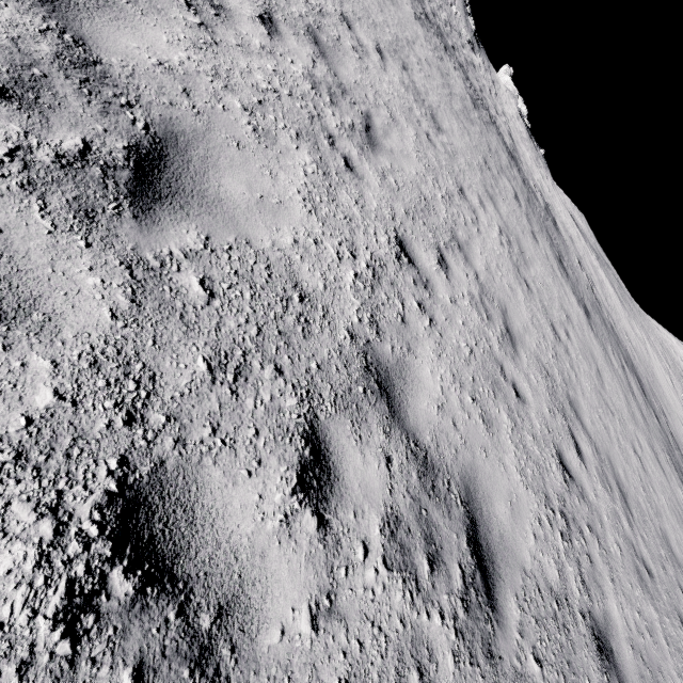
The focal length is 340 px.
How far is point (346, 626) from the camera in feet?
6.38

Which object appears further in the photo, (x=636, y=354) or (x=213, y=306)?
(x=636, y=354)

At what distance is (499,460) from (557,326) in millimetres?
6208

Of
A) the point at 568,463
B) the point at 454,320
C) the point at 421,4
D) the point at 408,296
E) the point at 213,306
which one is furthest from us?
the point at 421,4

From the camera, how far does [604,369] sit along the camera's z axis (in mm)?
10617

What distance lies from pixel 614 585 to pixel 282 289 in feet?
19.6

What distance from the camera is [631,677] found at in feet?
13.0

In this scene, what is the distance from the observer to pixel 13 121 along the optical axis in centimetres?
193

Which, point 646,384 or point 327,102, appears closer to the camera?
point 327,102

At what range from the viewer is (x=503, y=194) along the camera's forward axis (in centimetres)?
1055

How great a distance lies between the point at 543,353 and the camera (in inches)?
277

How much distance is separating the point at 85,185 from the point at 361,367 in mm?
2321

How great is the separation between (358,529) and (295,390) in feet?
3.38

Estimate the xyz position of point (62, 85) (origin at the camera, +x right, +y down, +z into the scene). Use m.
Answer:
(-1.84, -1.69, 2.25)

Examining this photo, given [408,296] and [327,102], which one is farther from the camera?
[327,102]

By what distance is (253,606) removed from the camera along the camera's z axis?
5.50 feet

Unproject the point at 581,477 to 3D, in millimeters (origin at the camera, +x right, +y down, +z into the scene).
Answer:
(3889, 2209, 5543)

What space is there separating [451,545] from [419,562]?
0.48 metres

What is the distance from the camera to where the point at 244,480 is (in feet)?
6.30

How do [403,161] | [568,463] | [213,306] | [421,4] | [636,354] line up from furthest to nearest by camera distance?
[636,354], [421,4], [403,161], [568,463], [213,306]

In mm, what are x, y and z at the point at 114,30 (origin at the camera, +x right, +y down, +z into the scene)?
(-1852, -2541, 2789)

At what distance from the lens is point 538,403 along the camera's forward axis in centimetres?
565

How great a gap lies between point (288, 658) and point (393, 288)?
3.31 metres
